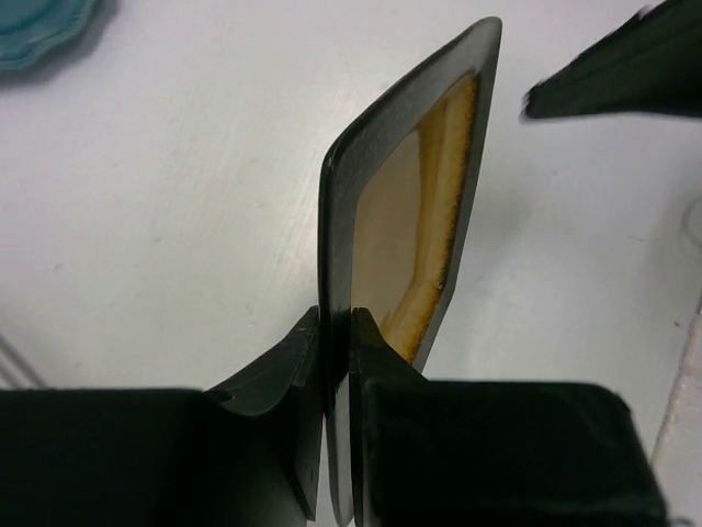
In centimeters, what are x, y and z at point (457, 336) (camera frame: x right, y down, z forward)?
(8.0, 5.2, 32.8)

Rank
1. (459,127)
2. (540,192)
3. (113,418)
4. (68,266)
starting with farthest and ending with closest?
(540,192), (68,266), (459,127), (113,418)

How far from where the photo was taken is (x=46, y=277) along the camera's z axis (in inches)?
12.05

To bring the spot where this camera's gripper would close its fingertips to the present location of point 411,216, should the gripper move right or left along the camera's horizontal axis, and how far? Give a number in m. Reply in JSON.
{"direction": "right", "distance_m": 0.035}

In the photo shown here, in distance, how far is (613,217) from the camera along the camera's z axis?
339 millimetres

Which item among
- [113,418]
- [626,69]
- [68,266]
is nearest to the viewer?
[113,418]

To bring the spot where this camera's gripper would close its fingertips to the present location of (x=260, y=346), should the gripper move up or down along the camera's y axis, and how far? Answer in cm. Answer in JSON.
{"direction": "down", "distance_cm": 4.1}

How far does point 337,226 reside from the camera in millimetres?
123

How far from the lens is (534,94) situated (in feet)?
0.363

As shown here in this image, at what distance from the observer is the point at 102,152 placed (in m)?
0.312

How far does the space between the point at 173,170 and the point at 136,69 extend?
0.080m

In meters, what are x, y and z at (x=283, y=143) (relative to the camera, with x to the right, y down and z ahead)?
(-0.053, -0.094, 0.322)

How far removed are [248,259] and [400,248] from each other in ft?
0.479

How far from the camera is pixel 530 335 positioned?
33.2 centimetres

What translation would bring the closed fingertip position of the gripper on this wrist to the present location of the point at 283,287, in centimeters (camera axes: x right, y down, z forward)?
(-4.6, -0.3, 17.0)

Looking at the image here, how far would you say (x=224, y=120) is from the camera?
0.319 metres

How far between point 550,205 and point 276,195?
213mm

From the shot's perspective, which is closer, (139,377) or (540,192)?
(139,377)

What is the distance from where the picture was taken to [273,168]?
0.321 m

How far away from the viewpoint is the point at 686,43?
87 mm

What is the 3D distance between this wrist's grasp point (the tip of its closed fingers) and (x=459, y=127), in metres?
0.130

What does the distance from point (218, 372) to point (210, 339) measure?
0.025 meters

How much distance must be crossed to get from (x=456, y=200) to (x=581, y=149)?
0.505 feet

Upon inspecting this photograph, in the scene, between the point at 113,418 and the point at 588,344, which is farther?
the point at 588,344

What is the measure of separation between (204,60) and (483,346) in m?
0.302

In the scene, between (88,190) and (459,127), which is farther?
(88,190)

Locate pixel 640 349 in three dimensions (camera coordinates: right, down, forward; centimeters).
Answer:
(22.9, 6.4, 33.9)
